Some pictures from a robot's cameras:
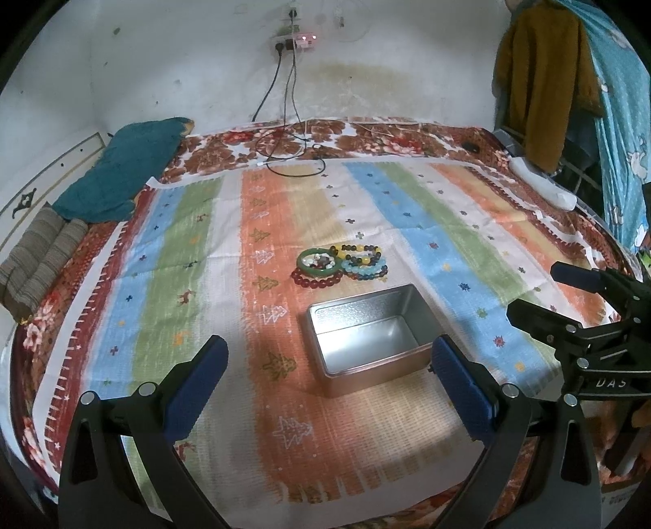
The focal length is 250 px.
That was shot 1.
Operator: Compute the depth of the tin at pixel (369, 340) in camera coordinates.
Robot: 31.9 centimetres.
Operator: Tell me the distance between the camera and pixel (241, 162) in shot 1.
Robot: 76.1 centimetres.
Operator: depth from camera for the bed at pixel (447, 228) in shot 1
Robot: 52.2 centimetres.
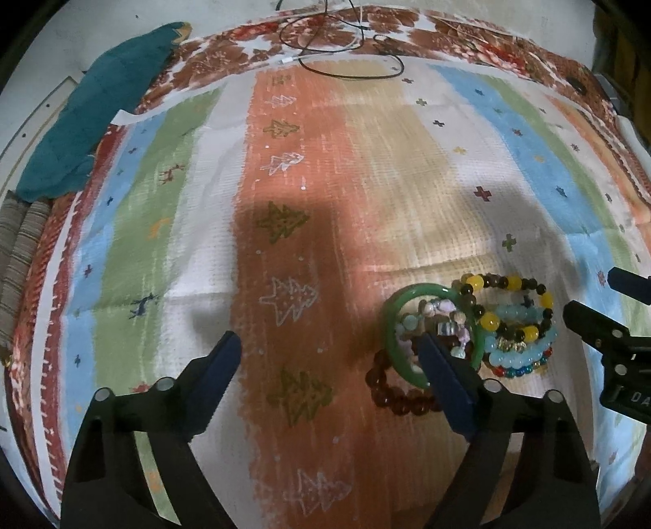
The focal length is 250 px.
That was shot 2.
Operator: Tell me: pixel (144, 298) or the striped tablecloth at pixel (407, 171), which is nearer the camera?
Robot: Pixel (144, 298).
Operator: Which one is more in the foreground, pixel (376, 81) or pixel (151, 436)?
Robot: Pixel (151, 436).
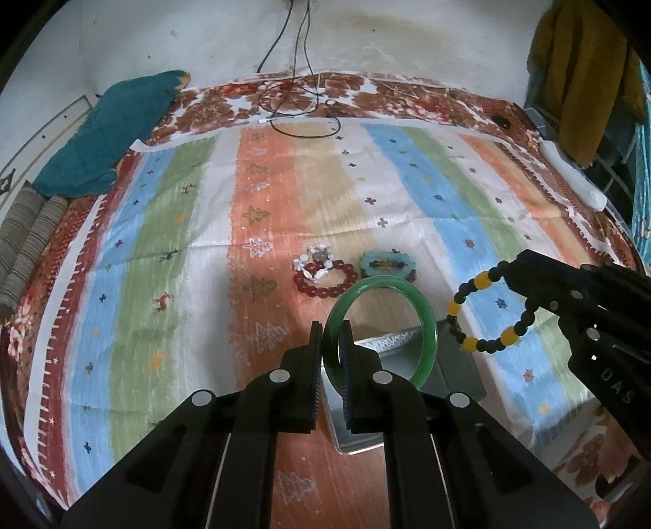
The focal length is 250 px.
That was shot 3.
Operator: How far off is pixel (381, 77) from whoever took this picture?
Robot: 75.4 centimetres.
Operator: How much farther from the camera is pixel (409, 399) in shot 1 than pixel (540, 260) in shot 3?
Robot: 15.2 centimetres.
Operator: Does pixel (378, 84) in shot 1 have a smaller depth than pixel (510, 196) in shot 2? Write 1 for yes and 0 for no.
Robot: 0
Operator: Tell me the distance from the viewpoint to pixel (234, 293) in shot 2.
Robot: 17.5 centimetres.
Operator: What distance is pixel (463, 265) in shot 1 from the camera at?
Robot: 44.0 centimetres.
